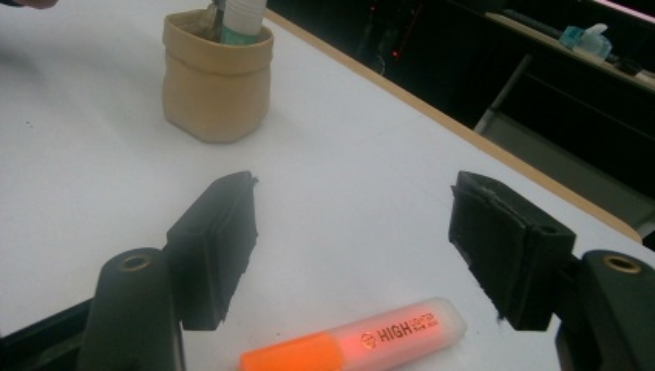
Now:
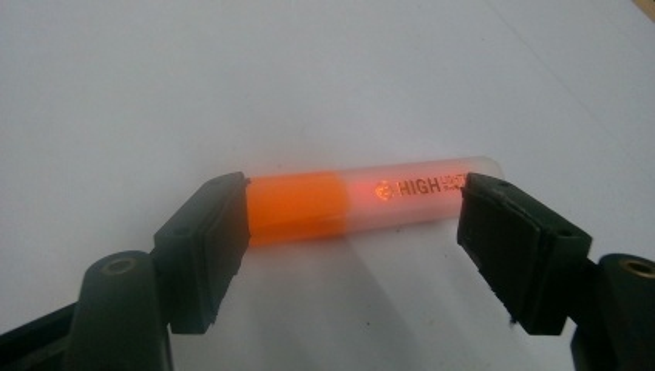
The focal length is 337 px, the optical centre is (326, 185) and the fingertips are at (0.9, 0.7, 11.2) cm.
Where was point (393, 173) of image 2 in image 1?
[372, 324]
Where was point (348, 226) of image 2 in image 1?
out of view
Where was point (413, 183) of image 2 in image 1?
[389, 329]
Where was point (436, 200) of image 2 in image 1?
[410, 341]
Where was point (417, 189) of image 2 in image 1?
[394, 334]
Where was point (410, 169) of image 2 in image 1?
[383, 317]
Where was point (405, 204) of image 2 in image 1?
[387, 349]
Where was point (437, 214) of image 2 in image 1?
[415, 353]
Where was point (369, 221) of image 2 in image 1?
[363, 370]
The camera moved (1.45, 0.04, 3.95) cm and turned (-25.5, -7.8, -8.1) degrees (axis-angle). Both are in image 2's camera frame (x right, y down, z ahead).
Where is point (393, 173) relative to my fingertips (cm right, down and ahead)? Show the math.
In image 1: (372, 324)
Lens distortion: small
With the camera's turn undone = (372, 324) rotated by (25.5, 7.8, 8.1) degrees = (406, 176)
Parallax in x = 406 - 393 = 13 px
Pixels from centre = 406 - 326 = 80 px
Depth = (focal length * move right - pixels from centre * move ahead) / parallax = (337 * 1.45 - 80 * 3.95) / 13 = (488.65 - 316) / 13 = 172.65 / 13 = 13.3 cm
Right of the camera = (x - centre x) * depth / focal length = (393 - 326) * 13.3 / 337 = 2.6 cm
Down from the camera = (y - centre y) * depth / focal length = (173 - 185) * 13.3 / 337 = -0.5 cm
Offset = (right, down, depth) - fingertips = (2.6, -0.5, 13.3) - (0.9, 0.7, 11.2) = (1.7, -1.2, 2.1) cm
Between the fingers? no
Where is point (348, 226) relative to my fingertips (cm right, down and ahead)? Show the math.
In image 1: out of view, so can't triangulate
Depth ~ 12.4 cm
Right of the camera = (x - centre x) * depth / focal length = (348 - 326) * 12.4 / 337 = 0.8 cm
Down from the camera = (y - centre y) * depth / focal length = (226 - 185) * 12.4 / 337 = 1.5 cm
Offset = (right, down, depth) - fingertips = (0.8, 1.5, 12.4) - (0.9, 0.7, 11.2) = (-0.1, 0.8, 1.2) cm
Between the fingers? maybe
